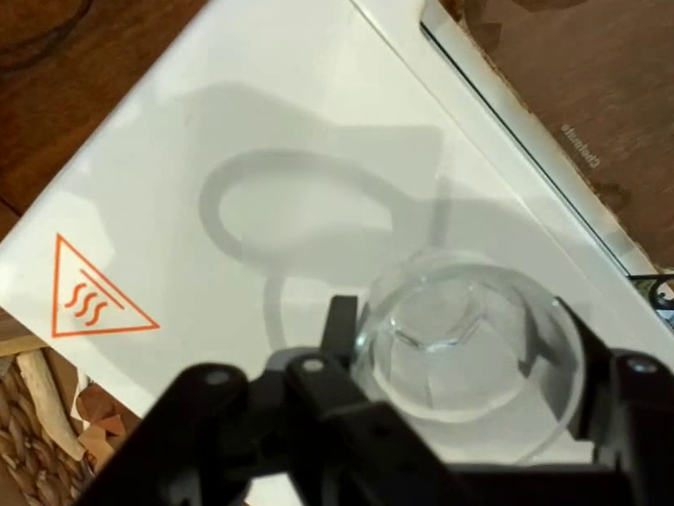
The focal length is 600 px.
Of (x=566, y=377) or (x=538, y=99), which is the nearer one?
(x=566, y=377)

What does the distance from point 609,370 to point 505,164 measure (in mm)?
121

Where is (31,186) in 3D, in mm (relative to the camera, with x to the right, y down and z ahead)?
(-237, -52, 467)

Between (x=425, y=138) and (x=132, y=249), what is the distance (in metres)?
0.130

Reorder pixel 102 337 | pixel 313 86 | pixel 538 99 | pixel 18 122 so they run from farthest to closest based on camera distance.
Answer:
pixel 18 122
pixel 538 99
pixel 102 337
pixel 313 86

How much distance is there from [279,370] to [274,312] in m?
0.132

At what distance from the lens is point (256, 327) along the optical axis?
0.265 m

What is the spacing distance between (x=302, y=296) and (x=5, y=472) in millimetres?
397

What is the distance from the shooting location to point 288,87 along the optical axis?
0.223 metres

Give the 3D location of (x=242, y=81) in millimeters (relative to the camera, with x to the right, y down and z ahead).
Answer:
(-35, -63, 223)

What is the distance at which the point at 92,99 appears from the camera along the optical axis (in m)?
0.437

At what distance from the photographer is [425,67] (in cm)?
21.8

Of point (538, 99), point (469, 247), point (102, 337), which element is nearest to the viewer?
point (469, 247)

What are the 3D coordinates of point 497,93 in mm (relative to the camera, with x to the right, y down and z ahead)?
(100, -99, 377)

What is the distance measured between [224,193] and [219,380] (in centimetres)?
13.8

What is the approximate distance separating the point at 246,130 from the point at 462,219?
0.091m

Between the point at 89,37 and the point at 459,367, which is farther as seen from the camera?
the point at 89,37

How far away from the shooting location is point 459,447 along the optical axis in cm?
15.9

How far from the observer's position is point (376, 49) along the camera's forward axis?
216mm

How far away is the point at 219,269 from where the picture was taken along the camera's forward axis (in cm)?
25.5

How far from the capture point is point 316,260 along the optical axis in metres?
0.250

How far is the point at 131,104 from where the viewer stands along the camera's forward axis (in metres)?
0.232

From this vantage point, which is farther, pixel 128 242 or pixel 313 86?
pixel 128 242
